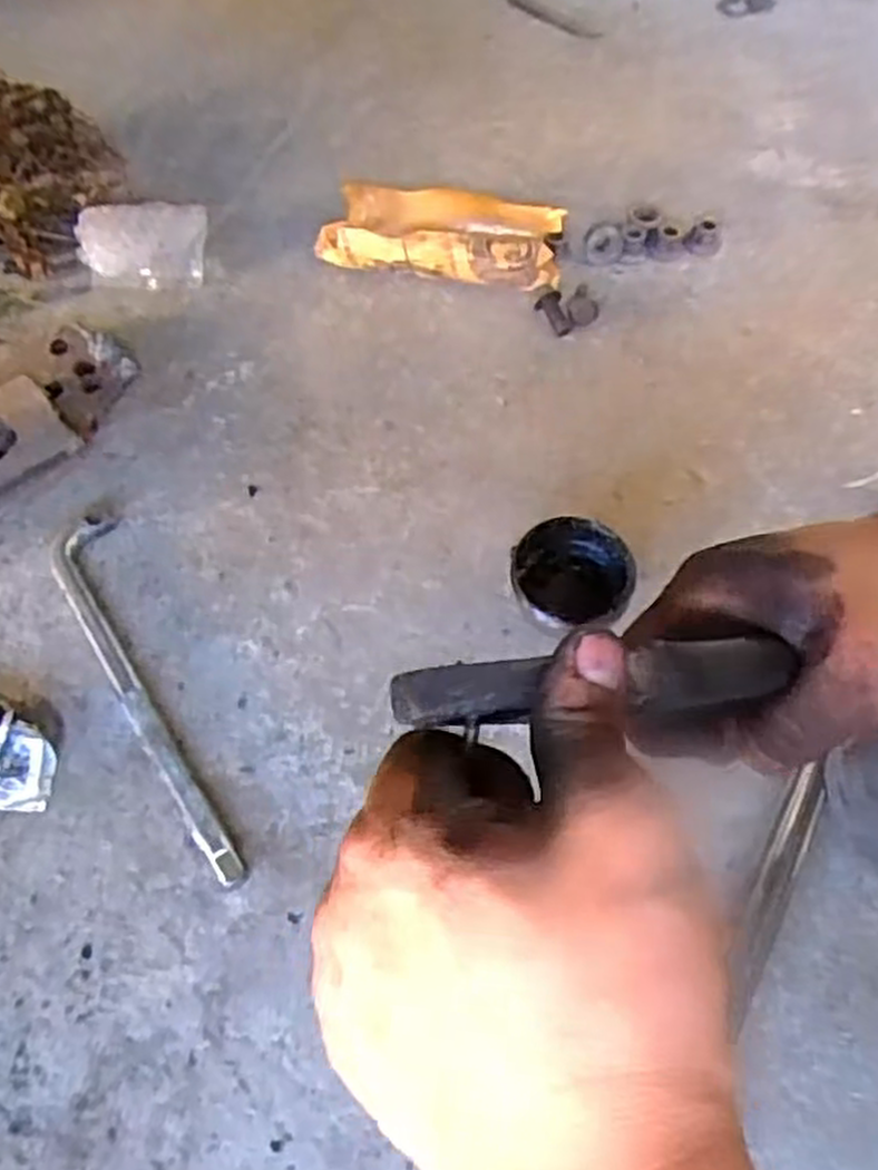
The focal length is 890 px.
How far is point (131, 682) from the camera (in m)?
0.484
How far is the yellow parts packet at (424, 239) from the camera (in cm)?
68.5
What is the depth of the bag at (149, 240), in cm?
67.7
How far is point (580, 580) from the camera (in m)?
0.498
